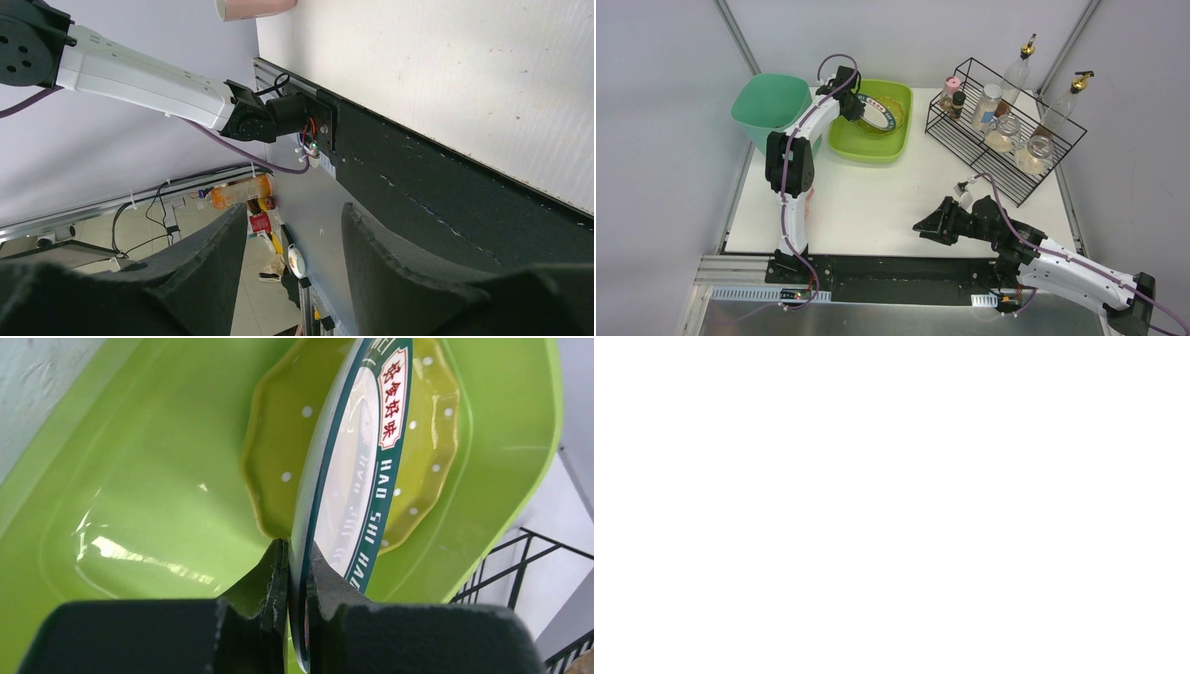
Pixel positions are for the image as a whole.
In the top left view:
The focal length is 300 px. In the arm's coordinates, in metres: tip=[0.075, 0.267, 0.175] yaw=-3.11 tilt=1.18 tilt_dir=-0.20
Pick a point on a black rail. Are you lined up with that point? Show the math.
Black rail: at (434, 195)
Where the gripper would land, going straight down: (520, 139)
Gap right in the picture ≈ -0.045 m
Gap up in the picture ≈ -0.089 m
Picture right, in the arm's axes = (cos(yaw), sin(yaw)) = (cos(-3.11), sin(-3.11)) = (-1.000, -0.032)
Picture up, in the arm's axes = (-sin(yaw), cos(yaw)) = (0.032, -1.000)
Move = gap right * picture right + gap up * picture up = -0.045 * (-1.000, -0.032) + (-0.089) * (0.032, -1.000) = (0.042, 0.090) m
Target = tip + move = (0.075, 0.267) + (0.042, 0.090) = (0.117, 0.357) m
Distance to move = sqrt(0.042^2 + 0.090^2) = 0.099 m
Lined up (within 0.02 m)? 0.099 >= 0.02, so no
